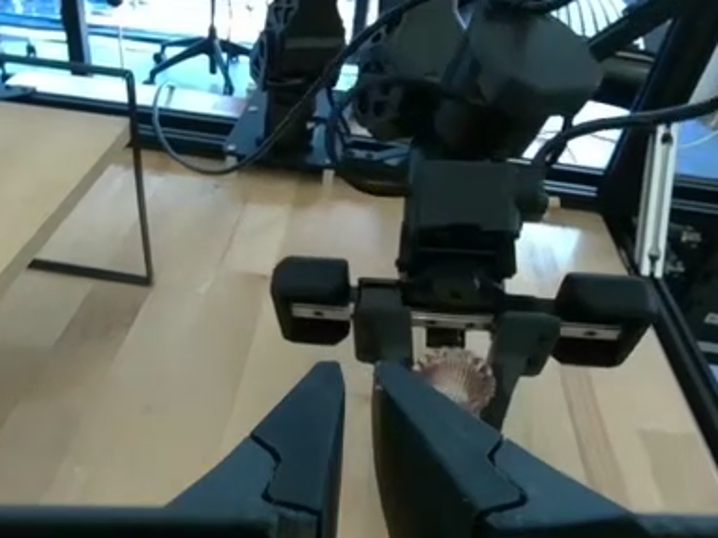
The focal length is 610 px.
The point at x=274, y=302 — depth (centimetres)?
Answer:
Approximately 31.4 centimetres.
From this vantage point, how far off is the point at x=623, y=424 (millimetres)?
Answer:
Approximately 463 millimetres.
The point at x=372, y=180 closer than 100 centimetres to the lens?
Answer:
Yes.
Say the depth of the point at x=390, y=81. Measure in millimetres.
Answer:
Approximately 378 millimetres.
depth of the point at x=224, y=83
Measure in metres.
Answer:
Approximately 2.908 metres.
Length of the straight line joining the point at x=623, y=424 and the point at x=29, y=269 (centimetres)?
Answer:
Approximately 49.1 centimetres.
